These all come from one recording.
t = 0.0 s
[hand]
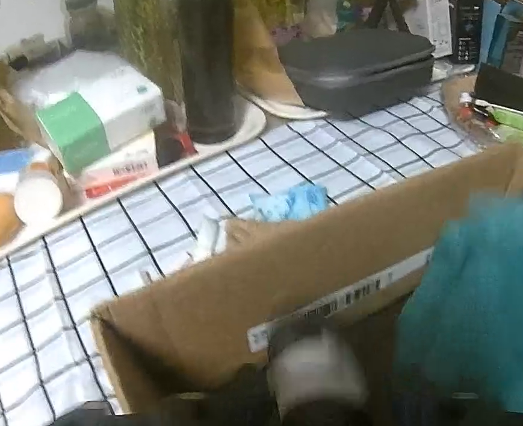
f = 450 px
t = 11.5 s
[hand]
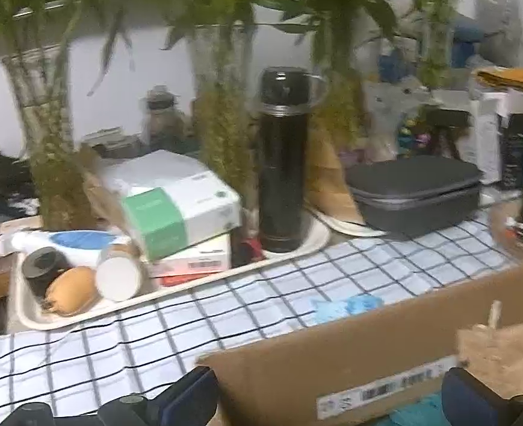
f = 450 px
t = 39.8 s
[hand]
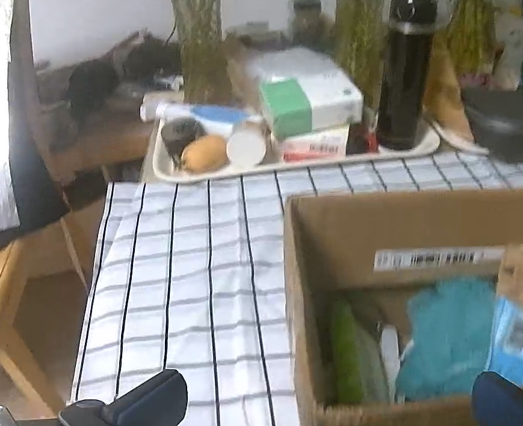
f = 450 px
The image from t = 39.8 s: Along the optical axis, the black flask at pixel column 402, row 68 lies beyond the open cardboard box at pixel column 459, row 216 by 276 mm.
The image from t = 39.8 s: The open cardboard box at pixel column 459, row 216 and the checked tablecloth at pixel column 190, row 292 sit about 282 mm from each other.
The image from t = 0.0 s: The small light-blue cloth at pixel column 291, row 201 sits 443 mm from the camera.
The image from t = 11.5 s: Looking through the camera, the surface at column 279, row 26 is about 637 mm away.
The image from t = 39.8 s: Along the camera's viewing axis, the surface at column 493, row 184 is 572 mm out.
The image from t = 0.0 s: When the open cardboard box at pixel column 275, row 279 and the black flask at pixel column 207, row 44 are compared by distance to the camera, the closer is the open cardboard box.
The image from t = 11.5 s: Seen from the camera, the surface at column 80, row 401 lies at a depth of 378 mm.
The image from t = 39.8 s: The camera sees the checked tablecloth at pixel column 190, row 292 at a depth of 461 mm.
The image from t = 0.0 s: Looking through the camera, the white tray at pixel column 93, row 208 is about 465 mm away.
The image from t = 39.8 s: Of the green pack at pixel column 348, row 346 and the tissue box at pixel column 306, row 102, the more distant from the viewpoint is the tissue box.
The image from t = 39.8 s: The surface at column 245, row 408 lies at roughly 346 mm from the camera.
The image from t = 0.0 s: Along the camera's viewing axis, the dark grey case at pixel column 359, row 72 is 530 mm out.
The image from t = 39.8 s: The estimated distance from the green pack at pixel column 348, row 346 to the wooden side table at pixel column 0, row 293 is 474 mm.
